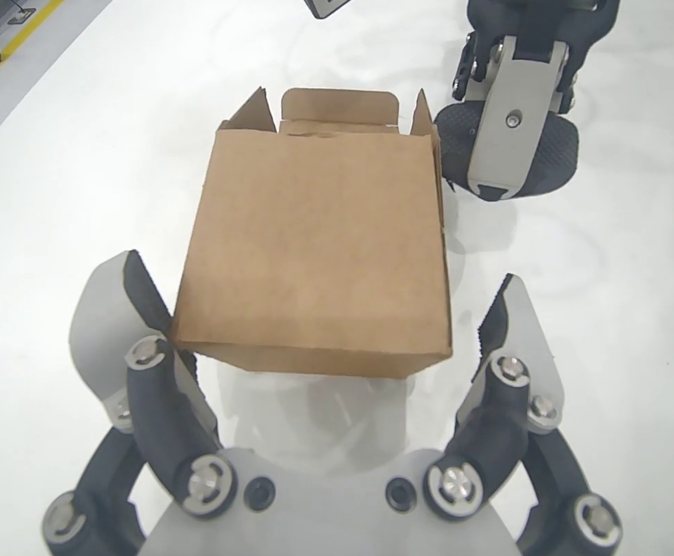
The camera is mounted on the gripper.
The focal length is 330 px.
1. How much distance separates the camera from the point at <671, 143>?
About 21.5 cm.
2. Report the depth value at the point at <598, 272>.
Roughly 18.3 cm.
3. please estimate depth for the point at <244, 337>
Around 9.6 cm.
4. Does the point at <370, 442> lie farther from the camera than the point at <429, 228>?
yes
